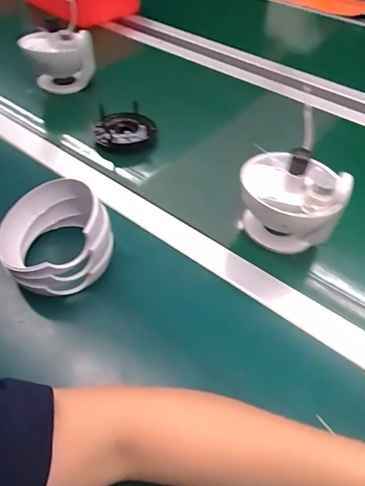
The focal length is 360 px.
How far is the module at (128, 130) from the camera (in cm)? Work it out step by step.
Endpoints: (93, 132), (156, 126)
Real size ≈ 10.4 cm
Size in pixels = √((156 − 93)² + (132 − 126)²) = 63 px
Distance = focal length × real size / size in pixels = 360 × 10.4 / 63 = 59.4 cm
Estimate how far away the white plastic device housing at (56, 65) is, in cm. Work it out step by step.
Endpoints: (18, 45), (93, 45)
Real size ≈ 14.6 cm
Size in pixels = 93 − 18 = 75 px
Distance = focal length × real size / size in pixels = 360 × 14.6 / 75 = 70.1 cm
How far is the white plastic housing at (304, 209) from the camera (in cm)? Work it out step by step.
Endpoints: (240, 185), (354, 185)
Real size ≈ 14.0 cm
Size in pixels = 354 − 240 = 114 px
Distance = focal length × real size / size in pixels = 360 × 14.0 / 114 = 44.2 cm
